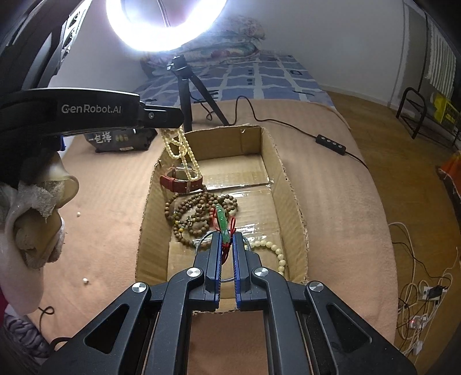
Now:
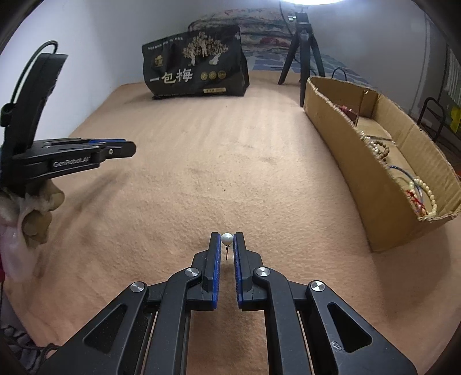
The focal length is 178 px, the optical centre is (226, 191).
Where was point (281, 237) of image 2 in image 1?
[120, 276]
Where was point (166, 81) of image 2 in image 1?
[97, 141]
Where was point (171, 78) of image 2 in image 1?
[100, 139]
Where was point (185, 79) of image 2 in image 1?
[108, 140]
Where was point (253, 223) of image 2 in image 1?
[111, 266]
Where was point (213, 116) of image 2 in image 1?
[117, 179]
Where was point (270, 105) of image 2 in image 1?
hidden
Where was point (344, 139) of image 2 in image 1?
[156, 217]
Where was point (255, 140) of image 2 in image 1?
[128, 207]
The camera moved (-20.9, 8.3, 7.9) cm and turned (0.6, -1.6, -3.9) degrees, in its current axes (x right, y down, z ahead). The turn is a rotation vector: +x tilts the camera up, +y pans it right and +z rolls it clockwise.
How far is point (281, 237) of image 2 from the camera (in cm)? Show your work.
In image 1: (120, 276)
Lens distortion: too large to triangulate
Depth by eye ~ 13.7 cm
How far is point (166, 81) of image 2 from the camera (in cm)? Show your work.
In image 1: (97, 141)
Lens distortion: too large to triangulate
Depth by eye ~ 32.5 cm
